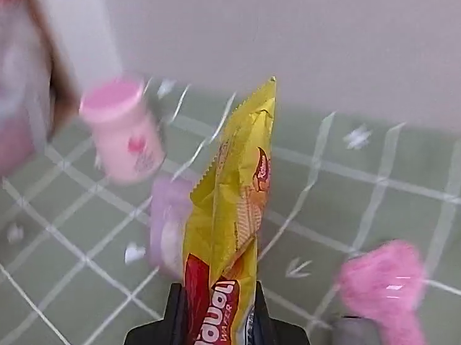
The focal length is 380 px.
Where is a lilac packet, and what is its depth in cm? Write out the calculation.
Location: (166, 228)
Endpoints: (162, 270), (174, 177)
Apparent size = √((174 − 162)² + (270 − 177)²) = 94 px
Physical size ≈ 6.0 cm
Distance = focal length × physical size / apparent size = 380 × 6.0 / 94 = 24.3 cm
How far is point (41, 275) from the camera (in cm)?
24.2
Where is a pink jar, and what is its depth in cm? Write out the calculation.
Location: (123, 135)
Endpoints: (105, 83), (143, 179)
Apparent size = √((143 − 105)² + (179 − 83)²) = 103 px
Physical size ≈ 7.9 cm
Distance = focal length × physical size / apparent size = 380 × 7.9 / 103 = 29.1 cm
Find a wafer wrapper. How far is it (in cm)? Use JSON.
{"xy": [222, 281], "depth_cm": 9.1}
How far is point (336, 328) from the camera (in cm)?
19.1
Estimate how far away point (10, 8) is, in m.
0.261
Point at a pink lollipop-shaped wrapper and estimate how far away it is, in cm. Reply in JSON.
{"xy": [389, 287], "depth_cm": 19.2}
